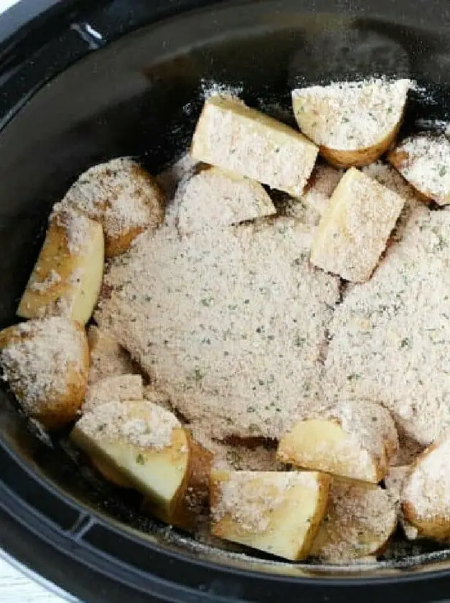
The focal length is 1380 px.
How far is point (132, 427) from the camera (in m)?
0.572
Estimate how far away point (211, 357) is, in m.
0.623
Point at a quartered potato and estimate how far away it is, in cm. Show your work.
Position in the image: (141, 451)
Opposite edges: (90, 408), (187, 492)
Apparent span = √((187 - 90)² + (492 - 408)²) = 128 px
Actual span ≈ 5.3 cm
Distance from the camera = focal length × actual span / apparent span = 1380 × 5.3 / 128 = 57.1 cm
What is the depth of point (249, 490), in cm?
56.6
